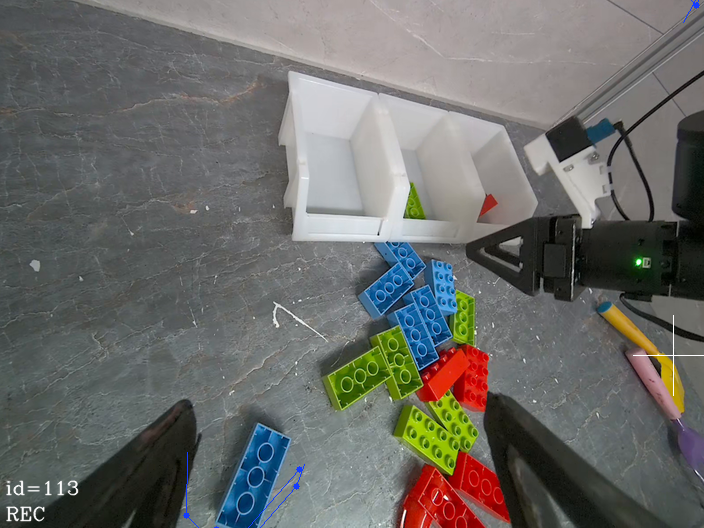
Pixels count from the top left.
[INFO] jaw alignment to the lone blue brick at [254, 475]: Left: 7.2 cm / down: 17.2 cm
